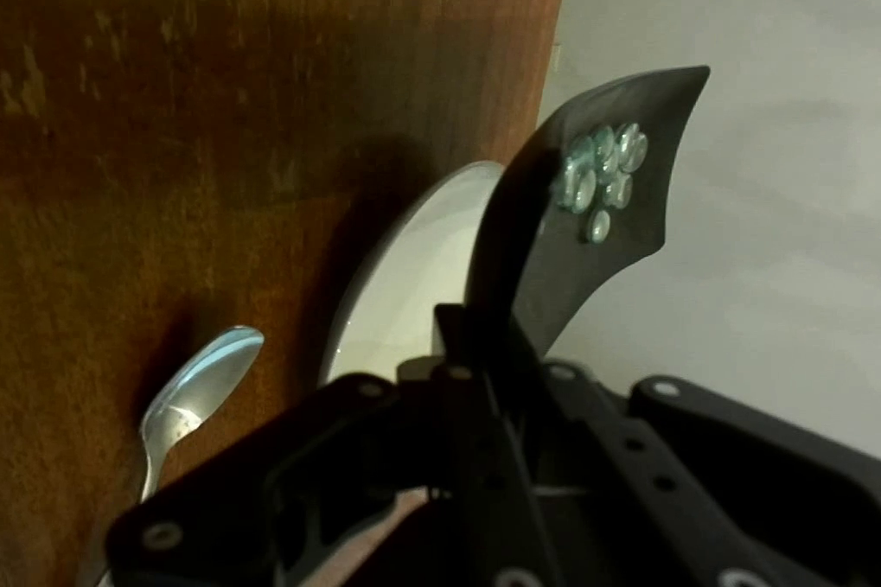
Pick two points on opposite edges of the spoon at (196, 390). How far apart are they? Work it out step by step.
Real size ≈ 6.5 cm
Edges: (144, 458), (247, 326)
Apparent size = sqrt((247 - 144)^2 + (458 - 326)^2) = 167 px
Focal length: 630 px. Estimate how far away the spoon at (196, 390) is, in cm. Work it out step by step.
Distance from the camera = focal length * real size / apparent size = 630 * 6.5 / 167 = 24.5 cm
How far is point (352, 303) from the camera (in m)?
0.290
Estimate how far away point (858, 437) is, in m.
1.741
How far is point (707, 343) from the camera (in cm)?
188.6
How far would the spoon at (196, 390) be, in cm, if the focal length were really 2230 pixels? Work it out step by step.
Distance from the camera = focal length * real size / apparent size = 2230 * 6.5 / 167 = 86.8 cm
